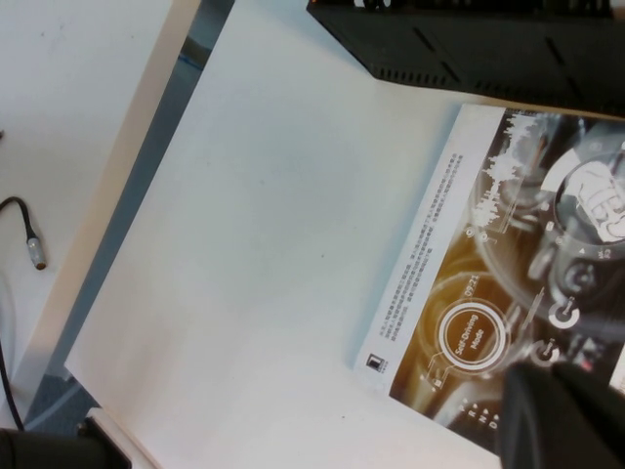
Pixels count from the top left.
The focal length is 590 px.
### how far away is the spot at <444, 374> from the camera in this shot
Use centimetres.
approx. 34.1 cm

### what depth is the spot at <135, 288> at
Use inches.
approx. 21.3 in

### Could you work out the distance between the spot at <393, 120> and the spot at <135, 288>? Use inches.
approx. 11.0 in

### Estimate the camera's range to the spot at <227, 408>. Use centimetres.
approx. 43.7 cm

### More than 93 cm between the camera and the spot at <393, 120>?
no

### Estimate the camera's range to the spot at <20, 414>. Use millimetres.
approx. 638 mm

